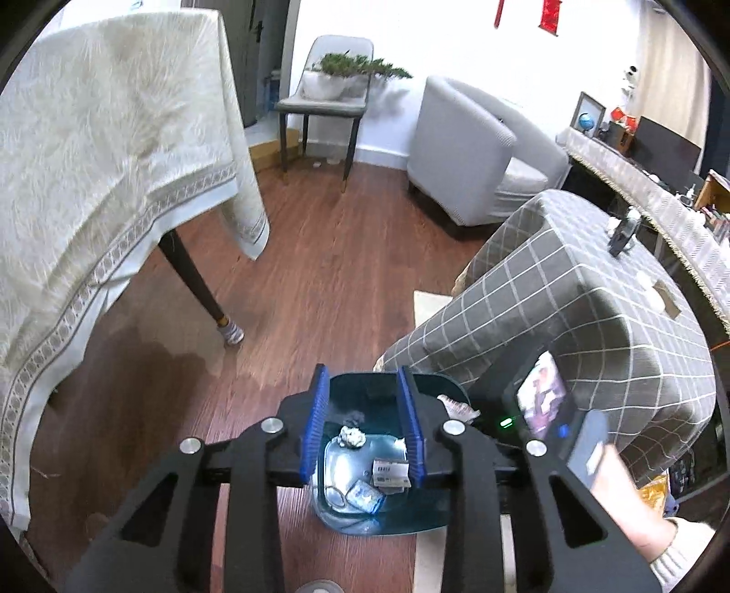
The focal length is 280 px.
1. From the camera, how far is the dark teal trash bin at (438, 388)?
1. 0.600 m 2. 0.401 m 3. 0.898 m 4. 1.344 m
2
2. Depth of the crumpled paper ball at (351, 437) from the viewer?
1. 0.523 m 2. 1.008 m
1
3. Tell me the distance from the viewpoint to the small labelled box at (389, 470).
1. 0.265 m 2. 0.073 m 3. 0.139 m 4. 0.506 m
4
4. The grey checked cover at (593, 297) and the plant at (344, 65): which of them is farther from the lens?
1. the grey checked cover 2. the plant
2
5. how far away is the grey armchair at (475, 151) from the camera in this shot
1. 1.708 m 2. 0.872 m
2
